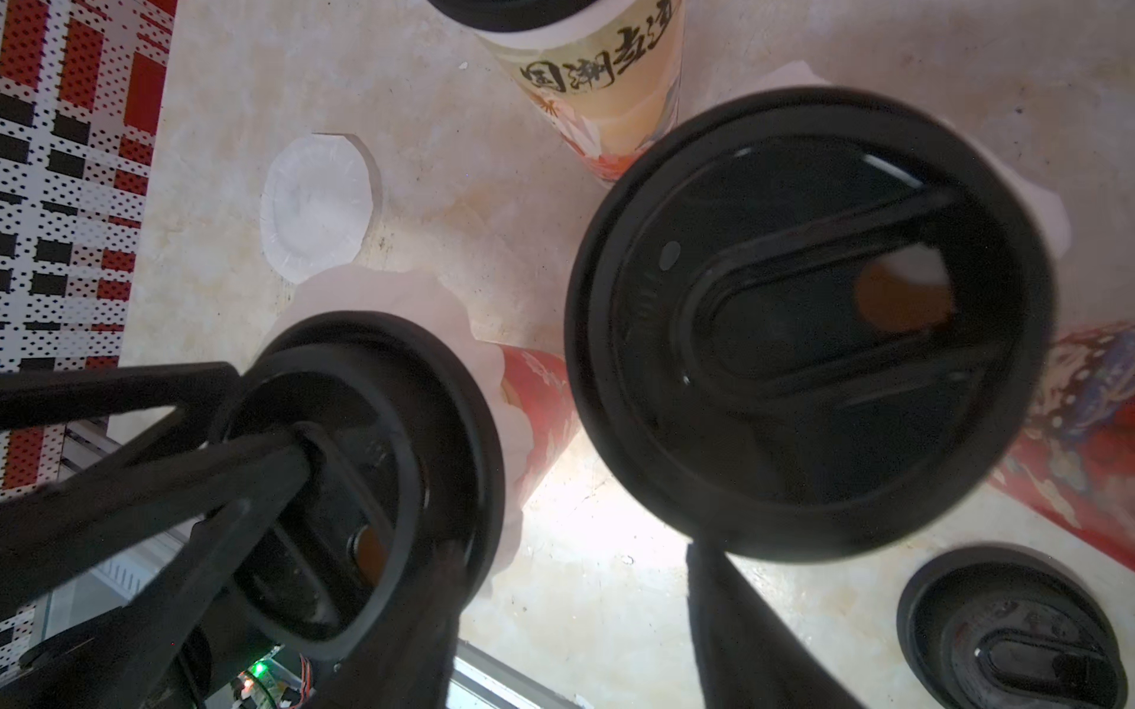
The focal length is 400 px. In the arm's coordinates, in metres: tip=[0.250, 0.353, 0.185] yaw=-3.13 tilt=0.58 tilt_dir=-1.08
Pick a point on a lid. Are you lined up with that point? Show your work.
Lid: pixel (1007, 638)
Where the gripper would land: (650, 444)
Gap right in the picture ~ 0.178 m
Gap up in the picture ~ -0.079 m
Picture right, in the arm's axes = (cos(yaw), sin(yaw)) = (cos(-3.13), sin(-3.13)) = (-1.000, -0.012)
Picture up, in the arm's axes = (-sin(yaw), cos(yaw)) = (0.012, -1.000)
Move = gap right * picture right + gap up * picture up = 0.178 * (-1.000, -0.012) + (-0.079) * (0.012, -1.000) = (-0.179, 0.077) m
Goal = tip + move = (0.250, 0.353) + (-0.179, 0.077) = (0.071, 0.430) m
Length of the move = sqrt((-0.179)**2 + 0.077**2) = 0.195 m
Lined up (within 0.02 m)? 0.195 >= 0.02, so no
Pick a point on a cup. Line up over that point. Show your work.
Cup: pixel (589, 55)
Where the gripper would land: (650, 444)
Gap right in the picture ~ -0.004 m
Gap up in the picture ~ 0.138 m
Picture right, in the arm's axes = (cos(yaw), sin(yaw)) = (cos(-3.13), sin(-3.13)) = (-1.000, -0.012)
Picture up, in the arm's axes = (-sin(yaw), cos(yaw)) = (0.012, -1.000)
Move = gap right * picture right + gap up * picture up = -0.004 * (-1.000, -0.012) + 0.138 * (0.012, -1.000) = (0.006, -0.138) m
Goal = tip + move = (0.250, 0.353) + (0.006, -0.138) = (0.256, 0.215) m
Length of the move = sqrt(0.006**2 + (-0.138)**2) = 0.138 m
Lined up before the move (within 0.02 m)? 0.138 >= 0.02, so no
